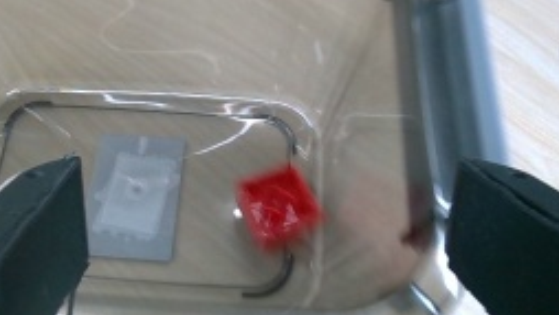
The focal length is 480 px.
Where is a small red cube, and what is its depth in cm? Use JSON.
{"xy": [278, 203], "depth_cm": 24.3}
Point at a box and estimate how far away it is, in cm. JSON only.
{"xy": [419, 29], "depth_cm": 14.9}
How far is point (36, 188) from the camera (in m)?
0.081
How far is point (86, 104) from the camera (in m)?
0.288
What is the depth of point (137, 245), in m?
0.251
